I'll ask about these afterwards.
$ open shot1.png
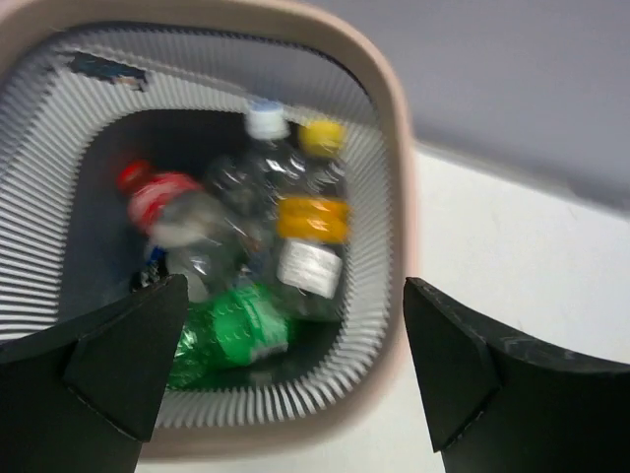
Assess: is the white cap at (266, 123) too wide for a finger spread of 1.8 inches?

no

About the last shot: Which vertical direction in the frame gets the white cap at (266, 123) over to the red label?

down

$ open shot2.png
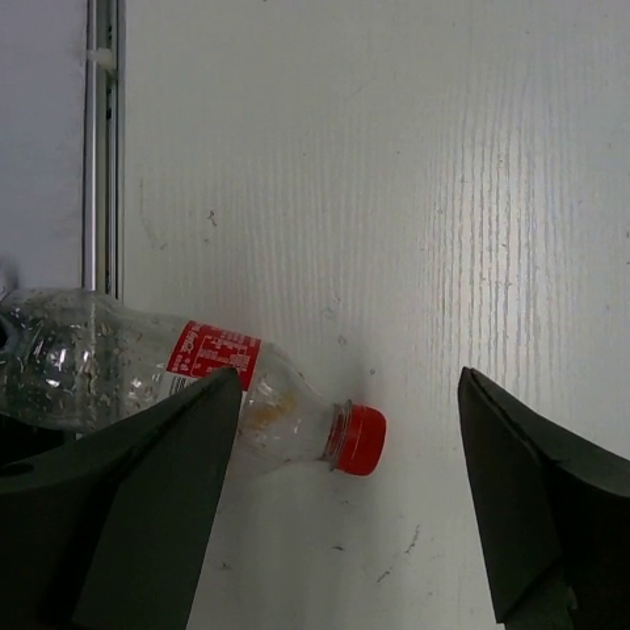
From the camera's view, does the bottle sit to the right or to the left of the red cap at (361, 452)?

left

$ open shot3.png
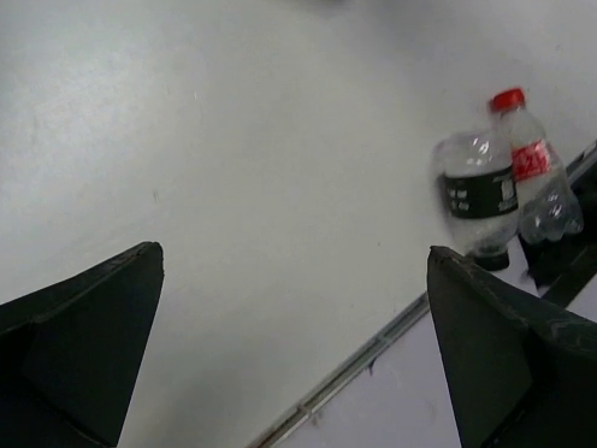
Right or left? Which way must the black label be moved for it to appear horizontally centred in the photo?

left

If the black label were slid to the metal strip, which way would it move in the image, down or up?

down

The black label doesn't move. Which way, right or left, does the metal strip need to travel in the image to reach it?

right

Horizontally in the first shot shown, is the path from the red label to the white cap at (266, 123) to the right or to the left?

right

